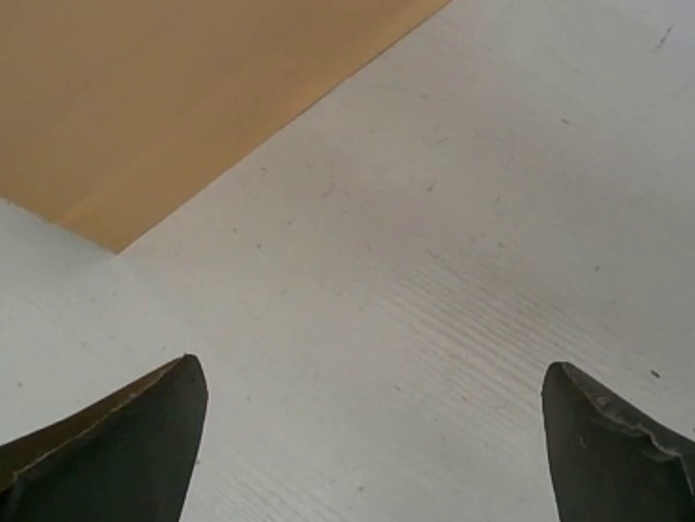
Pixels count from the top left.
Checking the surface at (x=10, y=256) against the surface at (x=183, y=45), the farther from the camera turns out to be the surface at (x=10, y=256).
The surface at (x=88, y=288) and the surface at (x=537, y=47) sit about 9 inches from each other.
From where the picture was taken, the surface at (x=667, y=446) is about 4 inches away.
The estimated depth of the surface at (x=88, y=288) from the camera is 14 inches.
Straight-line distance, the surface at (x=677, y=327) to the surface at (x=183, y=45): 9 inches.
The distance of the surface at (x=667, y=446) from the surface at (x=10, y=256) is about 13 inches.
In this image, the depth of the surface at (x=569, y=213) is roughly 13 inches.
